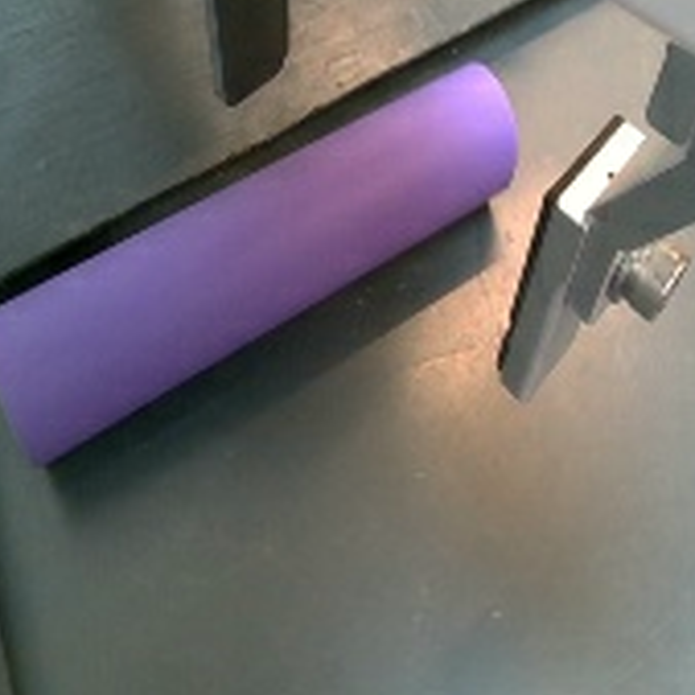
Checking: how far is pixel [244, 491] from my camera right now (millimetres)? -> Estimated at 166 mm.
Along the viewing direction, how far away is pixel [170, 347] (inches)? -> Roughly 6.2 in.
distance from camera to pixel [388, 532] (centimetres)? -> Estimated at 16.1 cm.
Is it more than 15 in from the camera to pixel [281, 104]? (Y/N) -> N
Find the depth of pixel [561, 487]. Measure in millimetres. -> It's roughly 168 mm from the lens.
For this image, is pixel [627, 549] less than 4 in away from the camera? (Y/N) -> N
